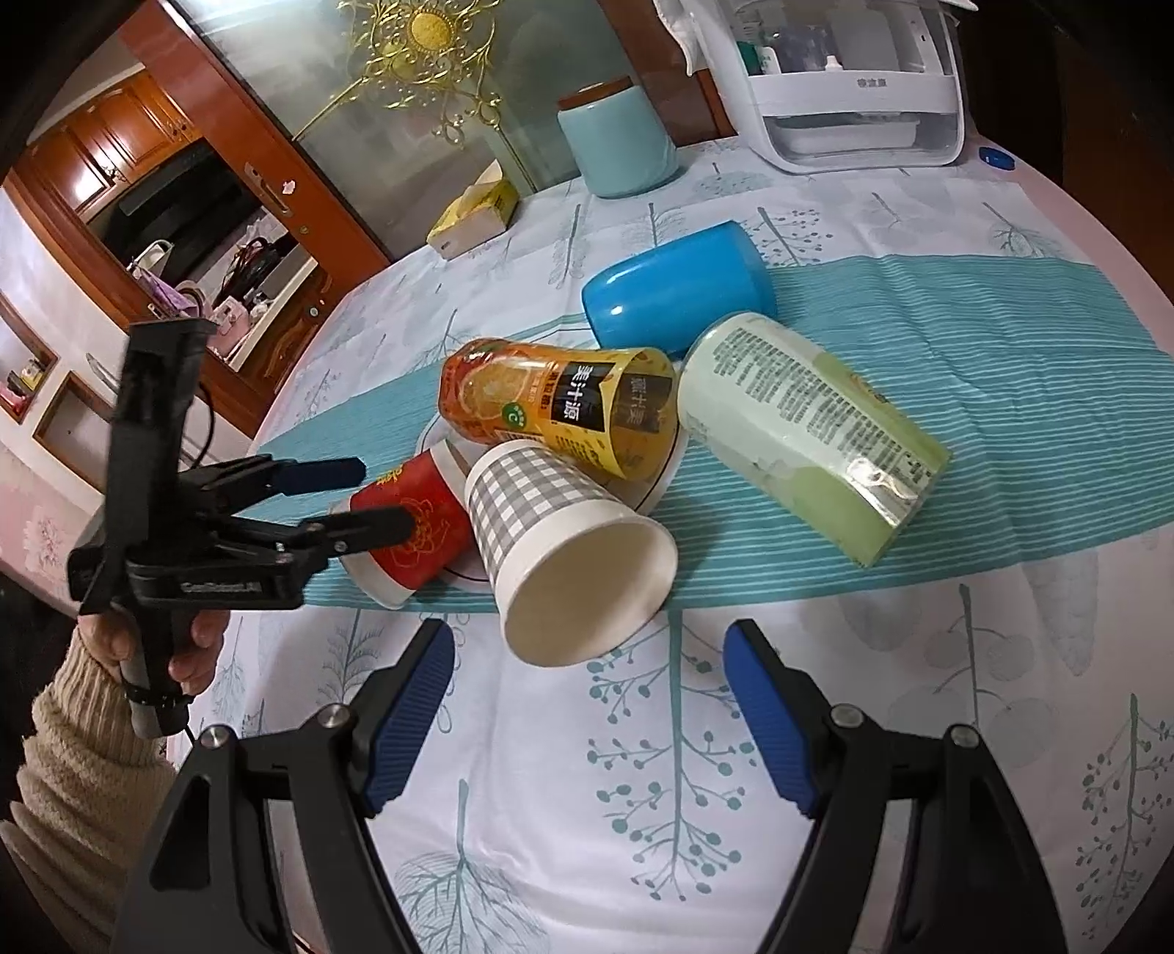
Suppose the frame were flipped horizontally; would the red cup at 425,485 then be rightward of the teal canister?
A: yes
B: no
A
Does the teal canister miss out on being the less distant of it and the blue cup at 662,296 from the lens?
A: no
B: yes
B
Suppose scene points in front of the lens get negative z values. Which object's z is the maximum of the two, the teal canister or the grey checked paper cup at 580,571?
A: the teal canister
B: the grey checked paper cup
B
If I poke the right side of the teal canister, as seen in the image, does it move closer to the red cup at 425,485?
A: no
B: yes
B
